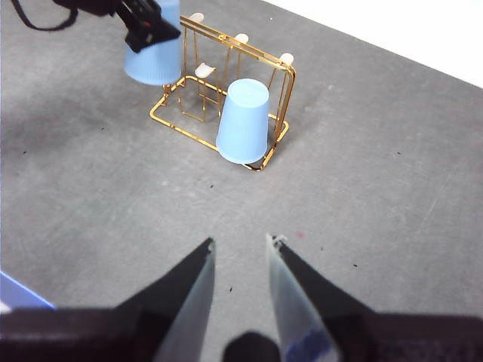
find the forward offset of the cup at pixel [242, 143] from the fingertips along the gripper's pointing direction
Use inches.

~14.2 in

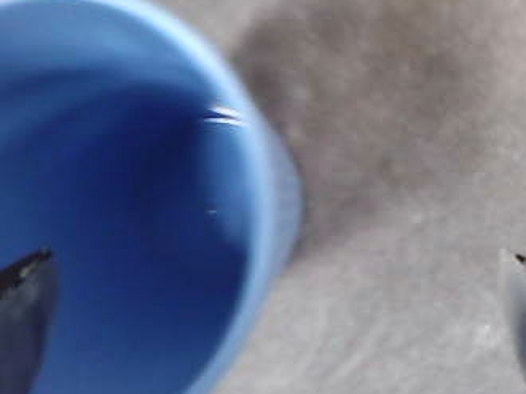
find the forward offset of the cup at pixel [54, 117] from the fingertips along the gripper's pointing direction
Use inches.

~1.9 in

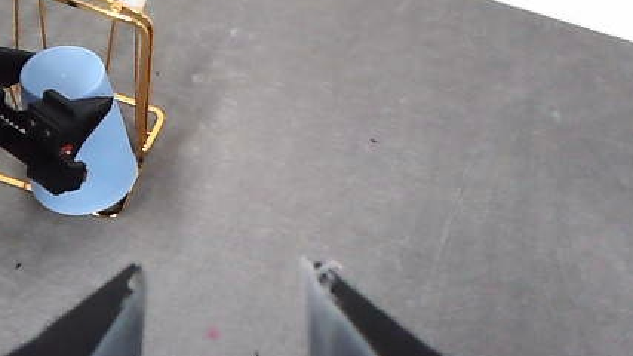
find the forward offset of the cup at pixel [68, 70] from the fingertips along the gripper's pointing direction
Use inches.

~12.4 in

